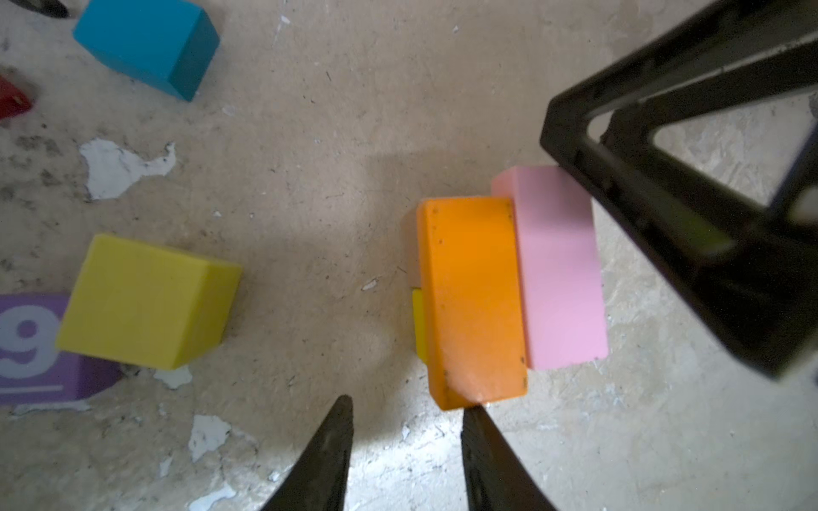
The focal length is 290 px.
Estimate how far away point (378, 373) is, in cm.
12.1
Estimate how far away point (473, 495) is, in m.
0.082
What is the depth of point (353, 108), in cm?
12.7
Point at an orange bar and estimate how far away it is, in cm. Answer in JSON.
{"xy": [475, 341], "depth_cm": 8.5}
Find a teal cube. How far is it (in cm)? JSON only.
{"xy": [154, 39], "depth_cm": 9.8}
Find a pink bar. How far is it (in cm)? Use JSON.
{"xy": [560, 275], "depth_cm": 9.2}
